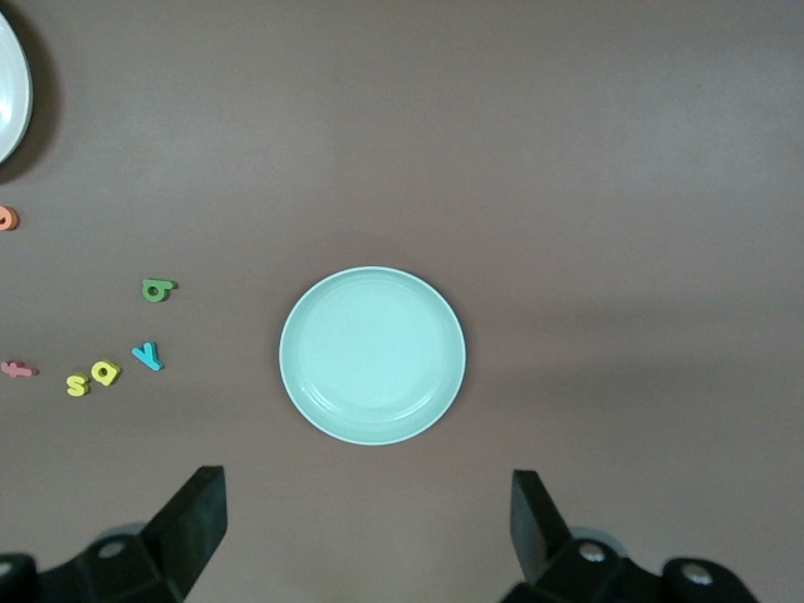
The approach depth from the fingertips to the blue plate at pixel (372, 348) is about 372 millimetres.
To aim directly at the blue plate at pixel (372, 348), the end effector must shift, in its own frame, down.
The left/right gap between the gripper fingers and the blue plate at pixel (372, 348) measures 22 millimetres left.
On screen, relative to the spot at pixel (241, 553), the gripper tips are higher.
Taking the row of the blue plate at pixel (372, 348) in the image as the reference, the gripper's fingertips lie below it.
